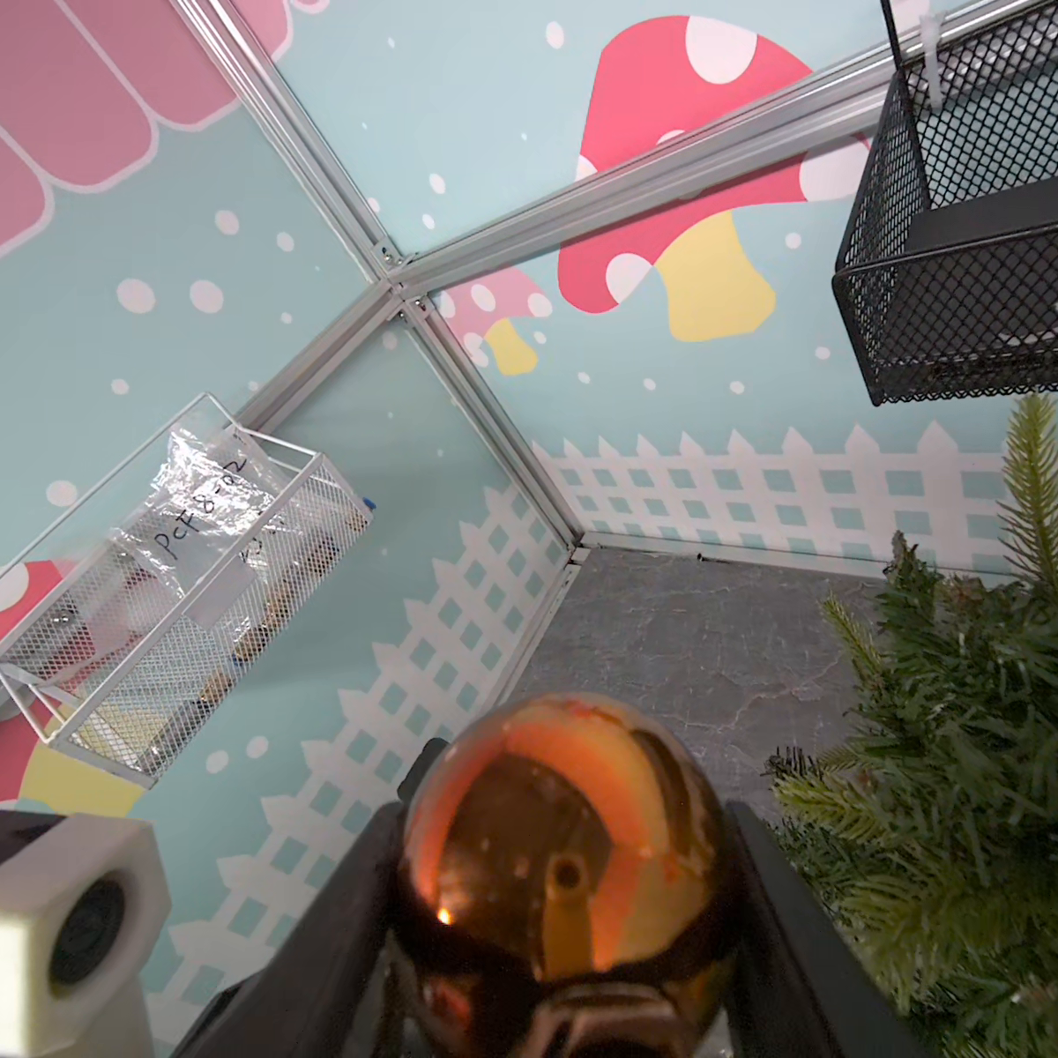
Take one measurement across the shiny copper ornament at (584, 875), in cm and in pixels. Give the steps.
Real span ~ 4.3 cm
Edges: (399, 875), (739, 875)
Apparent span = 739 - 399 = 340 px
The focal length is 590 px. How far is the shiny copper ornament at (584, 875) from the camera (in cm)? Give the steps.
Depth = focal length * real span / apparent span = 590 * 4.3 / 340 = 7.5 cm
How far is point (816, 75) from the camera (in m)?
0.355
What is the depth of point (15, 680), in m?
0.442
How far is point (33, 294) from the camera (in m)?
0.472
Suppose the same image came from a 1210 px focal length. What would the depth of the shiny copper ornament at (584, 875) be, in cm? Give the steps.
Depth = focal length * real span / apparent span = 1210 * 4.3 / 340 = 15.3 cm
